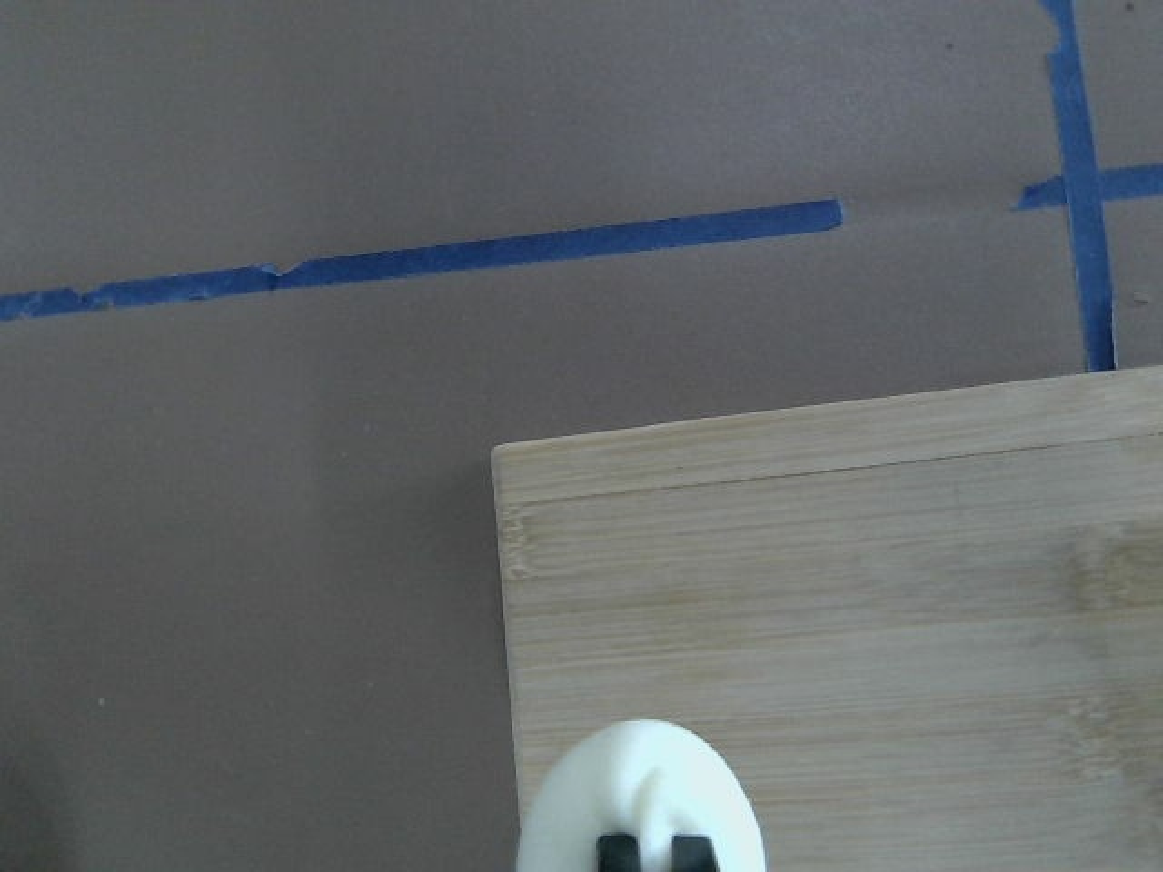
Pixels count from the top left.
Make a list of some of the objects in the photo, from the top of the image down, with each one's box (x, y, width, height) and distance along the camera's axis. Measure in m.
blue tape: [1041, 0, 75, 371], 0.263 m
blue tape: [1016, 164, 147, 47], 0.261 m
blue tape: [0, 200, 843, 122], 0.275 m
wooden cutting board: [494, 369, 669, 503], 0.240 m
white plastic object: [516, 719, 251, 153], 0.170 m

